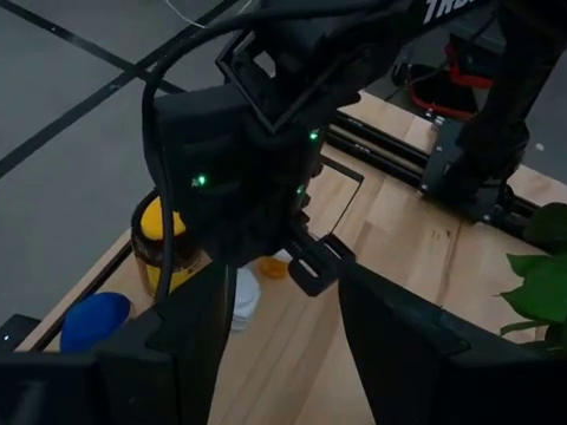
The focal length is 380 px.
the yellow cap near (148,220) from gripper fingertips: 0.26 metres.
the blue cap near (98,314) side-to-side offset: 0.15 metres left.
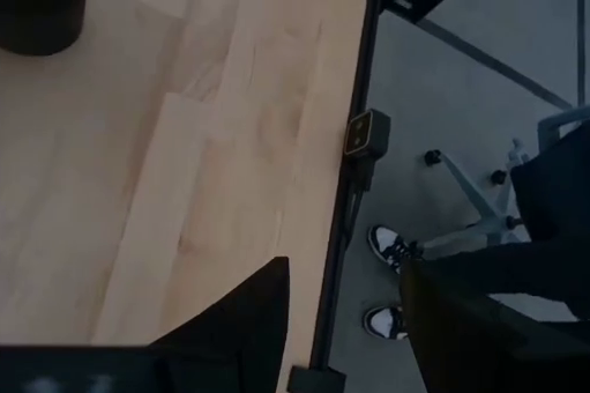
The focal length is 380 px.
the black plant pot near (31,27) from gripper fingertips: 0.29 metres.
